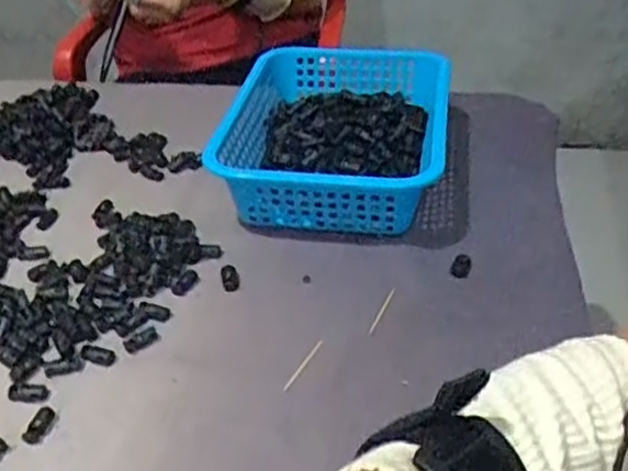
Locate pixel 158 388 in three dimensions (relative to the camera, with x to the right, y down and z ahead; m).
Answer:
(-0.118, 0.116, 0.560)

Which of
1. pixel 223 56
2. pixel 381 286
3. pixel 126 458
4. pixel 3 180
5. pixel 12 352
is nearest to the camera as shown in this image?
pixel 126 458

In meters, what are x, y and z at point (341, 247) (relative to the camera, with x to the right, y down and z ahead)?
(0.026, 0.011, 0.697)

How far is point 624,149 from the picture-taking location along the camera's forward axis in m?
1.864

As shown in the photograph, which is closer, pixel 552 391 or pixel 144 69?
pixel 552 391

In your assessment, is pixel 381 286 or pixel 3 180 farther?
pixel 3 180

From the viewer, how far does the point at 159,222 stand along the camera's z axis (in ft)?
2.321

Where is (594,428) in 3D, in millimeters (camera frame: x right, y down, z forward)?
(106, 73, 278)

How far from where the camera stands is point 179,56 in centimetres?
112.4

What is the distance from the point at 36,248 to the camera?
2.293 ft

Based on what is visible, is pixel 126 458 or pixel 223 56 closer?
pixel 126 458

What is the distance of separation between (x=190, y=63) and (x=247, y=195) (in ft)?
1.641

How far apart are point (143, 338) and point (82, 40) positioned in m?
0.701

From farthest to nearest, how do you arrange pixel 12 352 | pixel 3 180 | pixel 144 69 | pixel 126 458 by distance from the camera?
pixel 144 69, pixel 3 180, pixel 12 352, pixel 126 458

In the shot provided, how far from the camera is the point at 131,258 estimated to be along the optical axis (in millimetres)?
668

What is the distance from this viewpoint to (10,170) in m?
0.838

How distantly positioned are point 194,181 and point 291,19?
1.827 ft

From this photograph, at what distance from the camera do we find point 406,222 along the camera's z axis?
68.3cm

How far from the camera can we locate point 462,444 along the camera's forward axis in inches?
9.45

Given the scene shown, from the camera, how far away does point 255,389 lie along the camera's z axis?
56.3 cm

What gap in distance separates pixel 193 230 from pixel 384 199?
0.186 m

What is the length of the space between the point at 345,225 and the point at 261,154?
147 millimetres

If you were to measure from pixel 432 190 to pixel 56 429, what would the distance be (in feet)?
1.180
